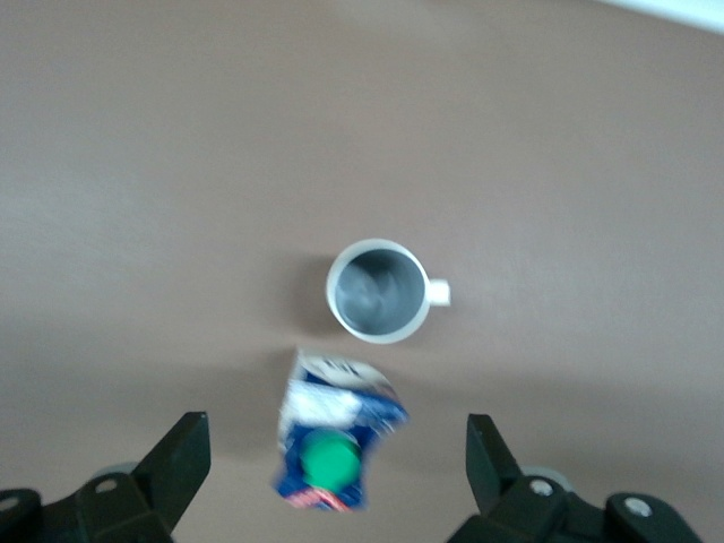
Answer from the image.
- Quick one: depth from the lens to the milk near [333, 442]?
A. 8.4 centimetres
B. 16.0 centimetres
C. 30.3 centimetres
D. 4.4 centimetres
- C
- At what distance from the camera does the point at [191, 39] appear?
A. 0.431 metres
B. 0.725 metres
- A
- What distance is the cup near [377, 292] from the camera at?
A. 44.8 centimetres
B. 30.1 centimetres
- A
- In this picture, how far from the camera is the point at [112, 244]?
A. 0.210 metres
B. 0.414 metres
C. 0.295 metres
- B
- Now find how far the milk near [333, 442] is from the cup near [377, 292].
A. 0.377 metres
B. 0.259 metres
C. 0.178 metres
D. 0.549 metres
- C
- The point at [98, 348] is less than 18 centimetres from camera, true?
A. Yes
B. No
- B
